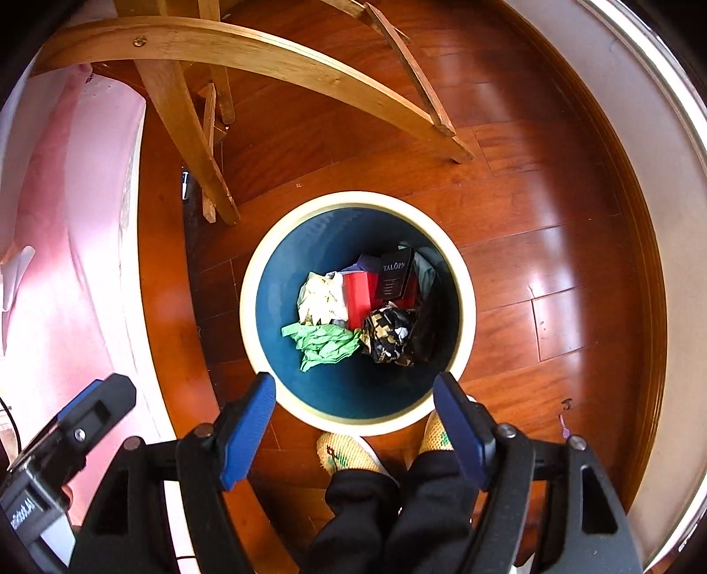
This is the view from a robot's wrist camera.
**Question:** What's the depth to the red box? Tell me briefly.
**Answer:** About 35.5 centimeters from the camera.

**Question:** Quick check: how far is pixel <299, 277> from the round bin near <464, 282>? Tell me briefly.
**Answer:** It's about 21.0 centimeters.

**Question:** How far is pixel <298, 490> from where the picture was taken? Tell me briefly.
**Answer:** 57.9 centimeters or so.

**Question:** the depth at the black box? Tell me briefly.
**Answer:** The camera is 35.6 centimeters from the black box.

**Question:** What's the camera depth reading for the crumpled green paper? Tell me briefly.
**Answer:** The crumpled green paper sits about 34.8 centimeters away.

